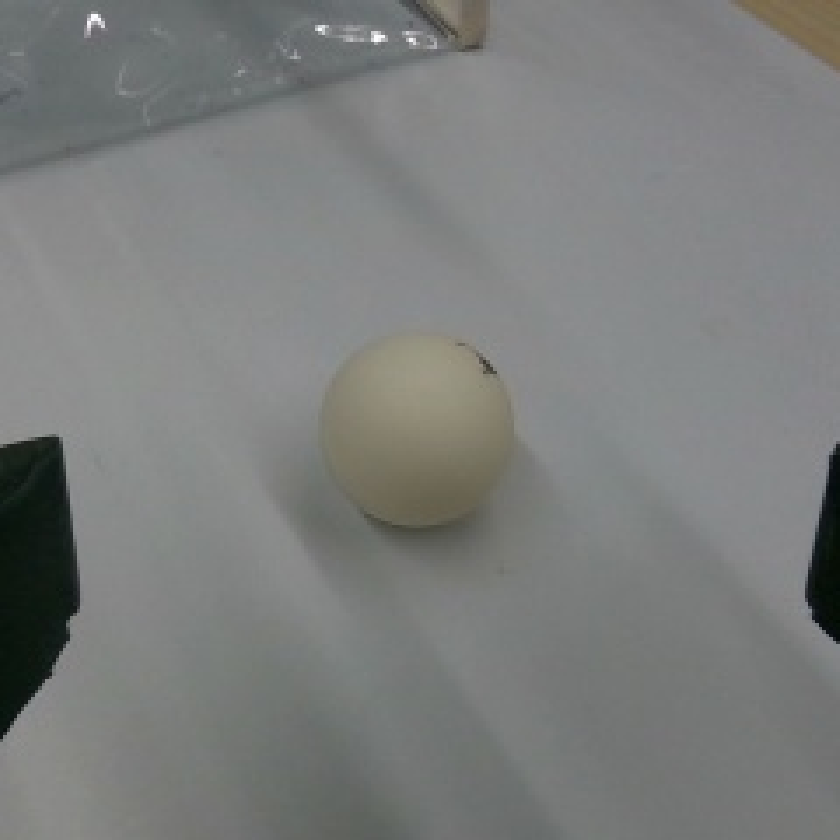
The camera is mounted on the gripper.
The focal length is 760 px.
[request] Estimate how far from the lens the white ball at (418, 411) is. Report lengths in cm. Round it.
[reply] 14 cm
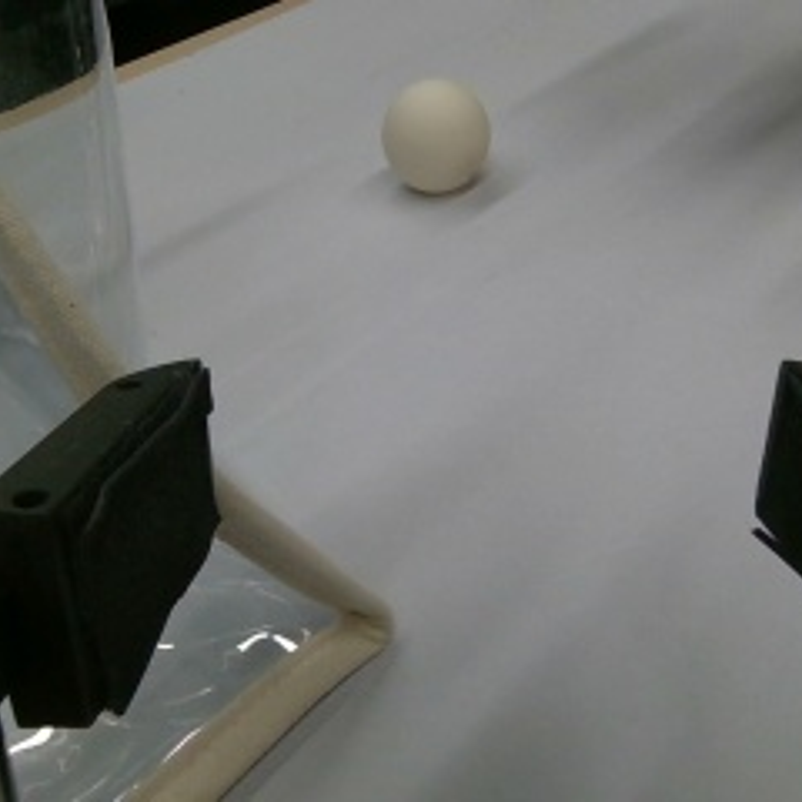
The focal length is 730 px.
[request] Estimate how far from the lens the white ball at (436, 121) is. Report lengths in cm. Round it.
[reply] 26 cm
